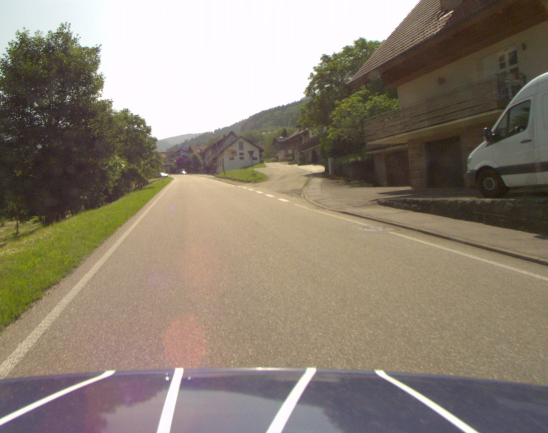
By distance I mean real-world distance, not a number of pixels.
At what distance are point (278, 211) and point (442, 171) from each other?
732 cm

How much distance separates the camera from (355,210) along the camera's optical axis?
15297 millimetres

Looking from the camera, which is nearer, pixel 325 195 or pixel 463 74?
pixel 463 74

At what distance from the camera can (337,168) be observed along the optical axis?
107ft

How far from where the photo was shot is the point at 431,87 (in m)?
17.8

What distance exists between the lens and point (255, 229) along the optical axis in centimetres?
1106

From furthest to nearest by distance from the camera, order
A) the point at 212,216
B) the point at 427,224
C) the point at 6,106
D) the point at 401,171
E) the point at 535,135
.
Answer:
the point at 401,171 > the point at 6,106 > the point at 212,216 > the point at 427,224 > the point at 535,135

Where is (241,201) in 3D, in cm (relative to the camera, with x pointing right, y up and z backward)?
(-185, 77, -2020)

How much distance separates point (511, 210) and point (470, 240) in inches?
45.3

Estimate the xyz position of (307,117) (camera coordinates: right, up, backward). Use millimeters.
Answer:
(3006, 10022, -40543)

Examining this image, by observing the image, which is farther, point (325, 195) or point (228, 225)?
point (325, 195)

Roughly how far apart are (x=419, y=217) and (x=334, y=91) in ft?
91.7

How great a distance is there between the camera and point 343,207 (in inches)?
635

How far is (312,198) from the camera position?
67.4 feet

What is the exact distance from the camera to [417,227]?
11129 millimetres

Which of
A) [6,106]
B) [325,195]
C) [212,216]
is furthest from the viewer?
[325,195]

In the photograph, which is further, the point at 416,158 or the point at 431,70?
the point at 416,158

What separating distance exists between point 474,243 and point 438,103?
847 centimetres

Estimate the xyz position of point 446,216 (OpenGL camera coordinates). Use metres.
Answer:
(4.24, 0.07, -11.62)

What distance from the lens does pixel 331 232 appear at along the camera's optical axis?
10.7 meters

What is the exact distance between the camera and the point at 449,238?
958 cm

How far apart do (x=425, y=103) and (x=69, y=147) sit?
15834 millimetres

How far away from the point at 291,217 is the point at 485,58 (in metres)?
8.83
